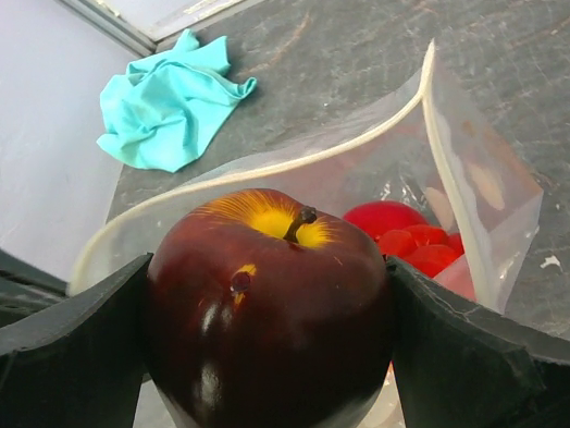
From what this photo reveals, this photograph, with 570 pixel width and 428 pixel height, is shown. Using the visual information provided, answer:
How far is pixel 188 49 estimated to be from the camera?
61.1cm

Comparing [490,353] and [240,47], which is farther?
[240,47]

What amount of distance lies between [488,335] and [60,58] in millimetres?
778

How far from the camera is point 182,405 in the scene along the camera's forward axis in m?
0.10

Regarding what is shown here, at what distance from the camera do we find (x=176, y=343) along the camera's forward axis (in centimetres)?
9.5

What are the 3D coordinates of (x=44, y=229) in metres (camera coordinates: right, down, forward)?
(-0.382, 0.024, 0.659)

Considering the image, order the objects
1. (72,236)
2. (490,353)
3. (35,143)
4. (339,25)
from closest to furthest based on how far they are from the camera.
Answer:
(490,353), (339,25), (35,143), (72,236)

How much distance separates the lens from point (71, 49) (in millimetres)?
696

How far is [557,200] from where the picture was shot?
11.33 inches

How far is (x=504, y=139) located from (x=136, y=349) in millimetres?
306

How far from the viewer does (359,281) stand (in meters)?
0.10

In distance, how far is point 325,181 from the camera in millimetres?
408

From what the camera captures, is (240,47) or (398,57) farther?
(240,47)

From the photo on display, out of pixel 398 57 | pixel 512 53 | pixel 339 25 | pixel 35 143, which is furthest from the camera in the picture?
pixel 35 143

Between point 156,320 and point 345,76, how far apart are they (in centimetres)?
39.1

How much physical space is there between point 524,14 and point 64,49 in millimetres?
664

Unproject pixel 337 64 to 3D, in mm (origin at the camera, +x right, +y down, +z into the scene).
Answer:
(57, -160, 457)

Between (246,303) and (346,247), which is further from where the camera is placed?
(346,247)

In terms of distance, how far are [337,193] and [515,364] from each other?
0.33 meters

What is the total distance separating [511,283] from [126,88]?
1.646 ft

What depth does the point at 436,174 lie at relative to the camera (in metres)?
0.34

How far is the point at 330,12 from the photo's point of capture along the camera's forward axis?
49.1 centimetres

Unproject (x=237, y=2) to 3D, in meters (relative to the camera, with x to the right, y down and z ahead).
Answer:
(-0.071, -0.314, 0.626)
